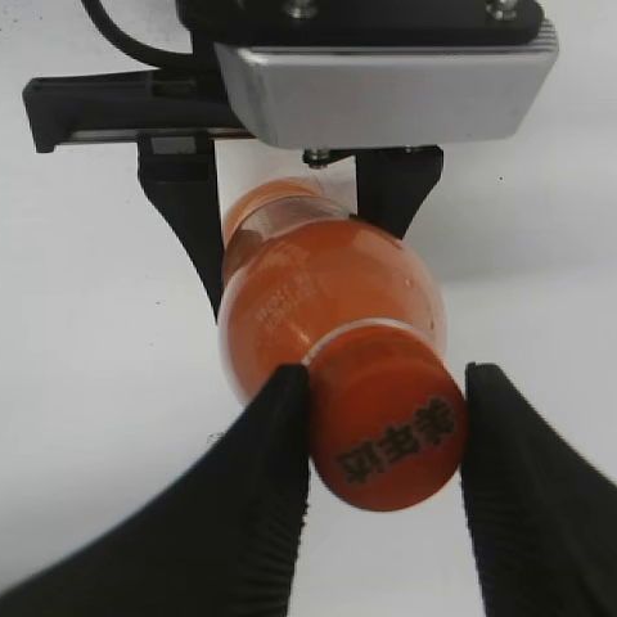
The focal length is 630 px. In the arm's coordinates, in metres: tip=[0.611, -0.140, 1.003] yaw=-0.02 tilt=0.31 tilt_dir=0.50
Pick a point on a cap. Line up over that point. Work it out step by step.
Cap: at (388, 433)
Spot straight below the gripper: (388, 417)
Error right in the picture: about -0.004 m
Error up in the picture: about 0.003 m
Picture right, in the arm's axes = (cos(yaw), sin(yaw)) = (cos(-0.02), sin(-0.02)) = (1.000, -0.020)
Picture up, in the arm's axes = (-sin(yaw), cos(yaw)) = (0.020, 1.000)
Move = error right * picture right + error up * picture up = -0.004 * (1.000, -0.020) + 0.003 * (0.020, 1.000) = (-0.004, 0.003) m
Target = tip + move = (0.611, -0.140) + (-0.004, 0.003) = (0.607, -0.137) m
Length of the move = sqrt((-0.004)^2 + 0.003^2) = 0.005 m
Lined up before the move (within 0.02 m)? 0.005 < 0.02, so yes
